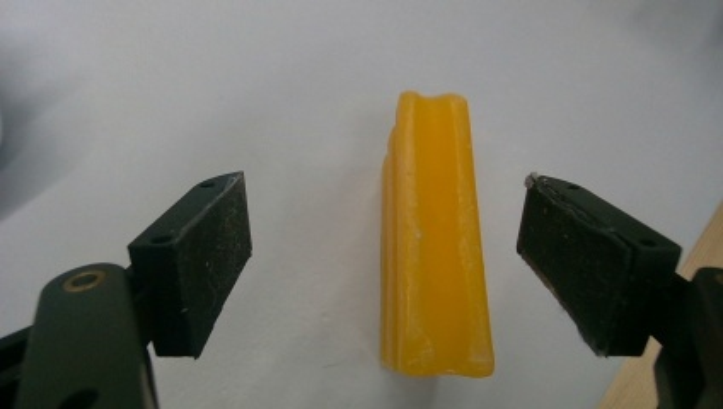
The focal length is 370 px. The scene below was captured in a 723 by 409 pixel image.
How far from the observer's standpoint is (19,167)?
0.207 metres

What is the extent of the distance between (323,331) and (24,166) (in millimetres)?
193

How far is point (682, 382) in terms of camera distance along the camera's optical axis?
6.4cm

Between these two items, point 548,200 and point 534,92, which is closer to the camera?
point 548,200

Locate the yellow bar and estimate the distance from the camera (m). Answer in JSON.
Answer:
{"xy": [437, 247], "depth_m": 0.134}

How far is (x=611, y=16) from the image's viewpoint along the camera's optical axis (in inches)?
10.77

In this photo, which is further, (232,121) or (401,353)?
(232,121)

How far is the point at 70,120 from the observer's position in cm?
21.9

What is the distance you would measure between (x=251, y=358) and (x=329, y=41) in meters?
0.201

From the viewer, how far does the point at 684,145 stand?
0.234 meters

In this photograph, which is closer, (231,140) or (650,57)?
(231,140)

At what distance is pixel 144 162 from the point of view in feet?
0.691

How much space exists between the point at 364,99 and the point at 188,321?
0.613 feet

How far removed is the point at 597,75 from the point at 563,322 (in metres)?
0.172

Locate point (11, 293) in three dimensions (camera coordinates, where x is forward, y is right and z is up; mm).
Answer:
(181, -172, -44)

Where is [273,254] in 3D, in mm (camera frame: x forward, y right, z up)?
(193, -46, -26)

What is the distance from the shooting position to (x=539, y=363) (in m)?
0.179

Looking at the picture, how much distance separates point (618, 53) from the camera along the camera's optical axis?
0.260 meters
